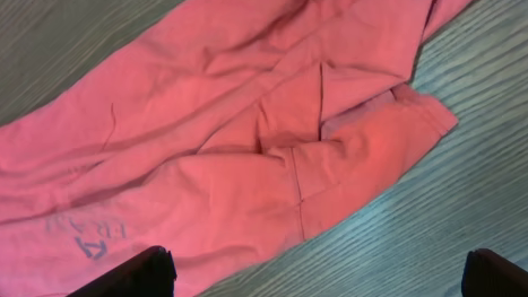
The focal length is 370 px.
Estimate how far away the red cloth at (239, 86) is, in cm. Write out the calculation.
Actual size ≈ 25.8 cm
Endpoints: (183, 3), (333, 225)
Size in pixels = √((333 − 183)² + (225 − 3)²) = 268 px
Distance = focal length × actual size ÷ size in pixels = 370 × 25.8 ÷ 268 = 35.6 cm
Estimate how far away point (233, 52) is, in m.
0.350
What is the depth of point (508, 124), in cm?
29.6
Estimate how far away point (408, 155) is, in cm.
31.1
